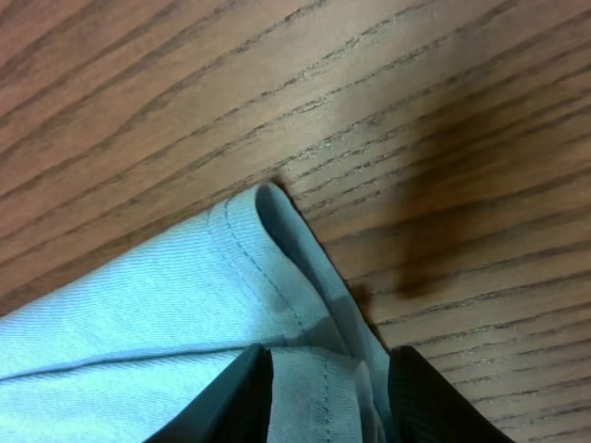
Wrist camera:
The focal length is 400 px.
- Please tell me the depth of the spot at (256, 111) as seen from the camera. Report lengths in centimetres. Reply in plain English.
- 10.6 cm, roughly.
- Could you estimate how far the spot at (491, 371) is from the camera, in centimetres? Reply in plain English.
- It's roughly 11.1 cm from the lens.
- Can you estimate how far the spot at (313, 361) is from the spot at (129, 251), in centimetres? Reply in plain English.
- Best guess: 6.4 cm.
